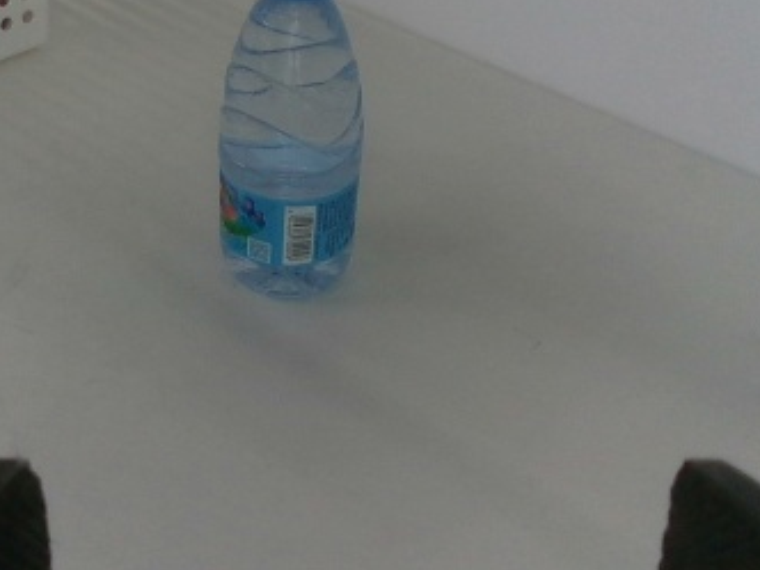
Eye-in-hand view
How far should the hand move laterally to line up with the bottle in inches?

0.5 left

Find the depth of the bottle. (Unit: inches) Just the number.

16.8

